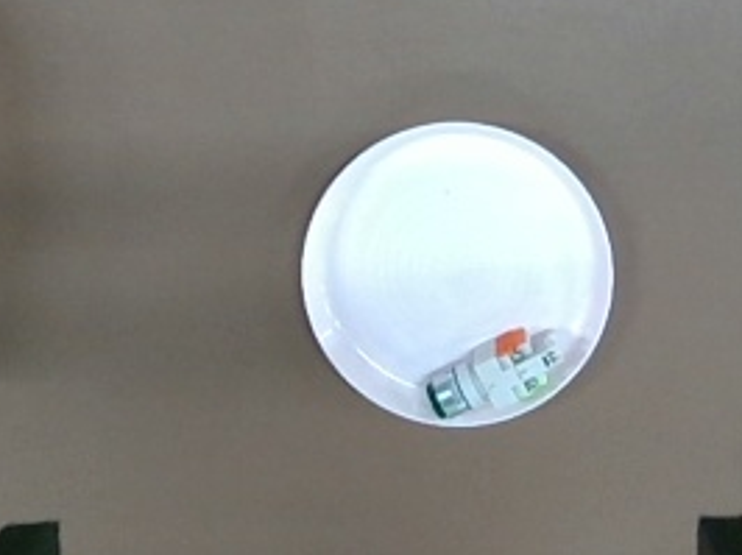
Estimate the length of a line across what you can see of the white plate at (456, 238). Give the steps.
Real size ≈ 18.3 cm
Opposite edges: (349, 382), (564, 167)
Size in pixels = sqrt((564 - 349)^2 + (382 - 167)^2) = 304 px
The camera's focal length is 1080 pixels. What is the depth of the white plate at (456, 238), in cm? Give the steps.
Distance = focal length * real size / size in pixels = 1080 * 18.3 / 304 = 65.0 cm
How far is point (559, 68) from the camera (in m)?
0.639
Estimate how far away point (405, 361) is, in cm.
65.9
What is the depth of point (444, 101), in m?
0.645
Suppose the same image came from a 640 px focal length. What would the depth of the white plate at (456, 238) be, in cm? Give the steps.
Distance = focal length * real size / size in pixels = 640 * 18.3 / 304 = 38.5 cm
